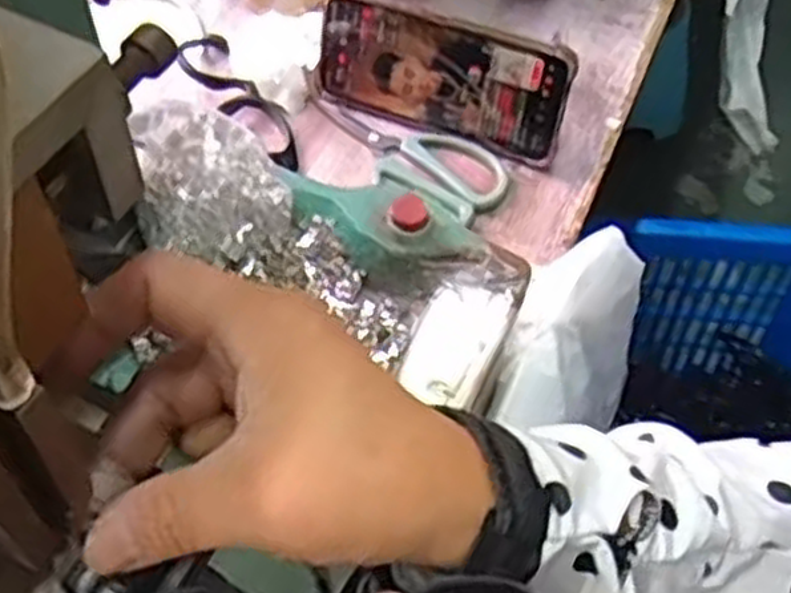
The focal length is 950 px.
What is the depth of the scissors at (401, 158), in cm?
61.6
